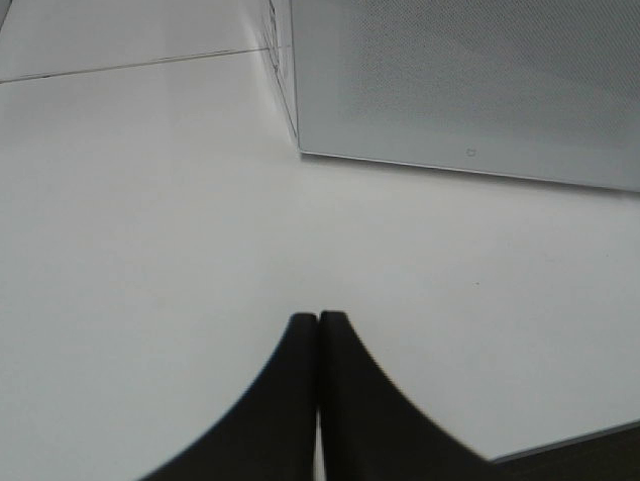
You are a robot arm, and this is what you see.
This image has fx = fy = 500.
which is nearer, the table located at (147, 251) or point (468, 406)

point (468, 406)

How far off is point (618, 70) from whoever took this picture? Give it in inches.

15.1 inches

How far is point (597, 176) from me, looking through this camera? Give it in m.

0.476 meters

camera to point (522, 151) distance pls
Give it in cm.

46.8 centimeters

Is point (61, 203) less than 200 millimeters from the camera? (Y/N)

N

